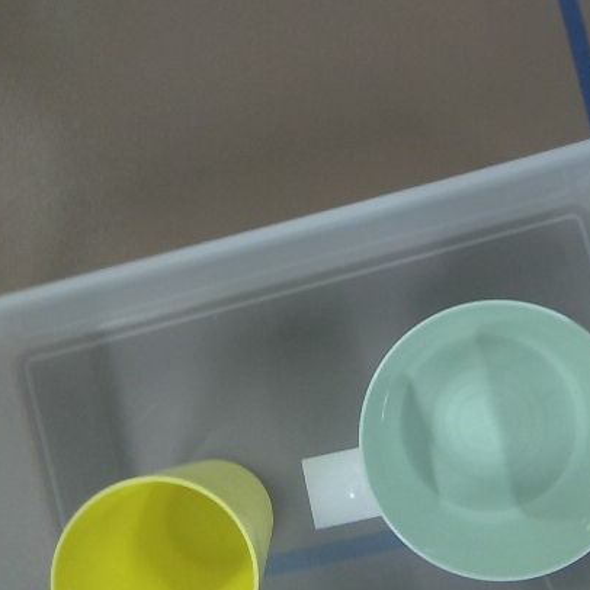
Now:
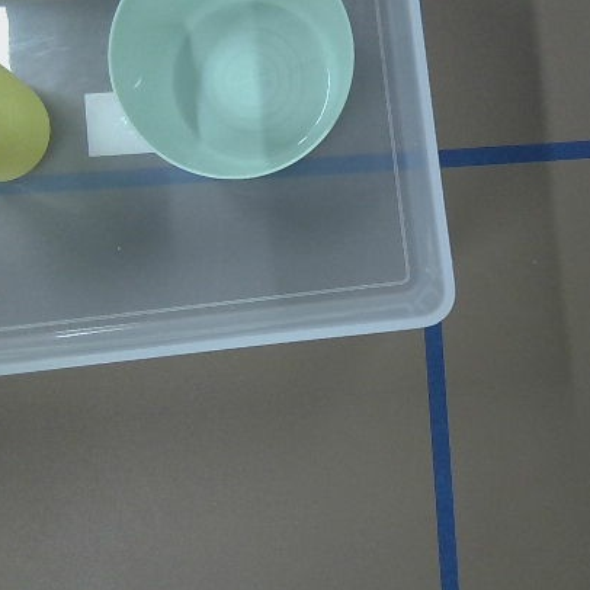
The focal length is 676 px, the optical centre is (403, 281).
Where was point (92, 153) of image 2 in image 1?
[318, 525]
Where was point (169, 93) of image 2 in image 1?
[401, 452]
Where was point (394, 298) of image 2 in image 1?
out of view
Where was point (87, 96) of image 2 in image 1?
[304, 462]
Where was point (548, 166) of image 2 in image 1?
out of view
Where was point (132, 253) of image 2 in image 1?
out of view
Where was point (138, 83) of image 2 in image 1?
[382, 464]
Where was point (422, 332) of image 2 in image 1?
out of view
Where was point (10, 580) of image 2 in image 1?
out of view
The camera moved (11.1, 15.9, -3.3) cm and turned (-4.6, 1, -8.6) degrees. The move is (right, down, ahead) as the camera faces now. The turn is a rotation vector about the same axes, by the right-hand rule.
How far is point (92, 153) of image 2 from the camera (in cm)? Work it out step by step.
In image 1: (318, 525)
Lens distortion: small
With the camera's turn undone = (318, 525) rotated by (4.6, -1, 8.6) degrees = (277, 450)
Shift in y = 450 - 153 = 297 px
Pixels from centre = 450 - 281 = 169 px
Depth = (focal length * move down - pixels from centre * move ahead) / shift = (676 * 15.9 - 169 * (-3.3)) / 297 = (10748.4 - (-557.7)) / 297 = 11306.1 / 297 = 38.1 cm
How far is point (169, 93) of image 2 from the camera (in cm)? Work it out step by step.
In image 1: (401, 452)
Lens distortion: small
With the camera's turn undone = (401, 452) rotated by (4.6, -1, 8.6) degrees = (368, 393)
Shift in y = 393 - 93 = 300 px
Pixels from centre = 393 - 281 = 112 px
Depth = (focal length * move down - pixels from centre * move ahead) / shift = (676 * 15.9 - 112 * (-3.3)) / 300 = (10748.4 - (-369.6)) / 300 = 11118 / 300 = 37.1 cm
